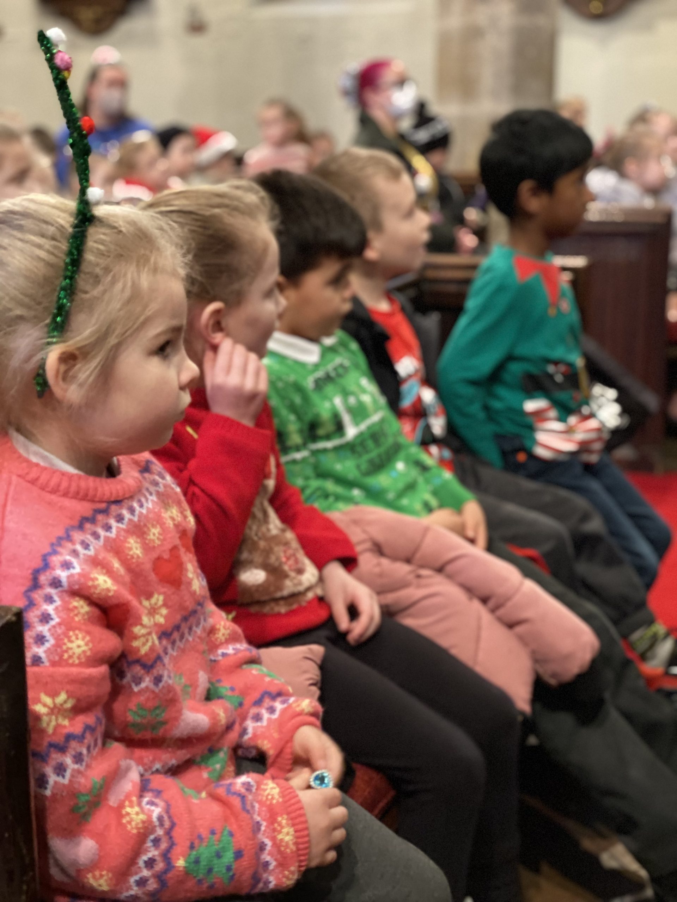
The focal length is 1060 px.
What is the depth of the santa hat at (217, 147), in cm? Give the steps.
Edges: (197, 143), (237, 143)
Physical span: about 25.0 cm
Span in the image = 237 - 197 = 40 px
Distance from the camera = focal length * physical span / span in the image = 1060 * 25.0 / 40 = 662.5 cm
